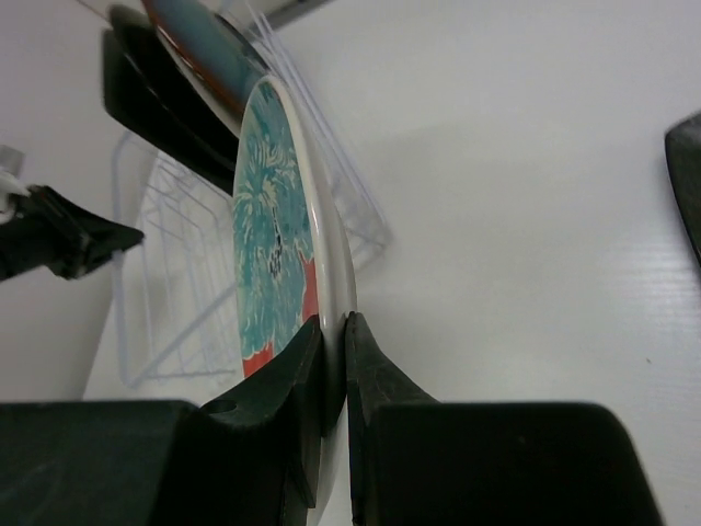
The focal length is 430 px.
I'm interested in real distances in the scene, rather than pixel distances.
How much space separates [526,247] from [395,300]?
0.388 feet

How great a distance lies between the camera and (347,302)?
0.449ft

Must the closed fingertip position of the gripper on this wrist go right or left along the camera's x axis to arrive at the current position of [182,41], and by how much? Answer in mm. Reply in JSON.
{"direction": "left", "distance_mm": 142}

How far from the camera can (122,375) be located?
2.075ft

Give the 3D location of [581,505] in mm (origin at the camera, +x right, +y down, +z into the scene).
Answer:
(15, 16, 29)

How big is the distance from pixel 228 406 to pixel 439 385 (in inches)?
11.29

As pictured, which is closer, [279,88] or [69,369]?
[279,88]

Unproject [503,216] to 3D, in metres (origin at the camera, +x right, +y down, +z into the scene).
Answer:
(0.120, -0.039, 0.343)

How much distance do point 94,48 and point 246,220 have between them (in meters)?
0.746

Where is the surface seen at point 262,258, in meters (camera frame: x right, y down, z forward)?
(-0.045, -0.004, 0.218)

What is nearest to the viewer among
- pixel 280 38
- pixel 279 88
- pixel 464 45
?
pixel 279 88

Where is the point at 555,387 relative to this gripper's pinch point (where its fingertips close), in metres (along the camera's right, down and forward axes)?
(0.140, 0.061, 0.137)

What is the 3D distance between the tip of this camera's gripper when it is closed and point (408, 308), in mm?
231

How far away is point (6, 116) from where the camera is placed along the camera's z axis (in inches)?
26.04

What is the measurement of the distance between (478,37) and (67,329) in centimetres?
76.1

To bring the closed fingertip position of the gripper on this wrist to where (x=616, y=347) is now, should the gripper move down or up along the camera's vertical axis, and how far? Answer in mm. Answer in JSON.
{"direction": "down", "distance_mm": 32}

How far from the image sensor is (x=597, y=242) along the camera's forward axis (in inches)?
11.62

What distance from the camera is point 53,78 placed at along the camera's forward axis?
0.706 m

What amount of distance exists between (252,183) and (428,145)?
23.8cm

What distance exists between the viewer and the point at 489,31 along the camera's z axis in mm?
404

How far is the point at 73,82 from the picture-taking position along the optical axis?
2.394 ft

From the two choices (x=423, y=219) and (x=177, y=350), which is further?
(x=177, y=350)

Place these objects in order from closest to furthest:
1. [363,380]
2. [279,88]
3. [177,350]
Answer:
[363,380] < [279,88] < [177,350]

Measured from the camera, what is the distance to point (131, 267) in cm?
73.6

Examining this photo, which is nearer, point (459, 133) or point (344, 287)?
point (344, 287)

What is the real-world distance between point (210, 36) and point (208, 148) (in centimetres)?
10.3

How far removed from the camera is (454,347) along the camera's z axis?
0.337 m
